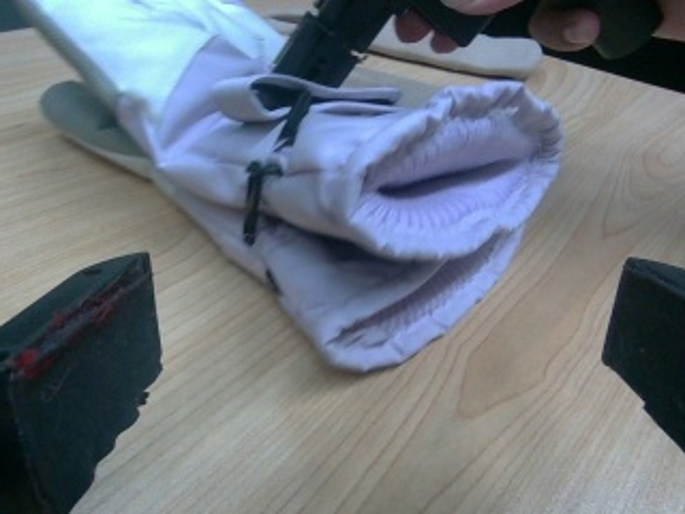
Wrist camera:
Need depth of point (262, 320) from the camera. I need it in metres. about 0.165 metres
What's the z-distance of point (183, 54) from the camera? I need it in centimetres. about 18.5 centimetres
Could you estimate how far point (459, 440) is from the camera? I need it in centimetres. about 13.5 centimetres
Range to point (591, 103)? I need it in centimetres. about 33.7 centimetres
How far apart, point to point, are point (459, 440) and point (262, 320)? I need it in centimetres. about 7.6 centimetres
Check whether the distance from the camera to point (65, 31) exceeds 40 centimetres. nope
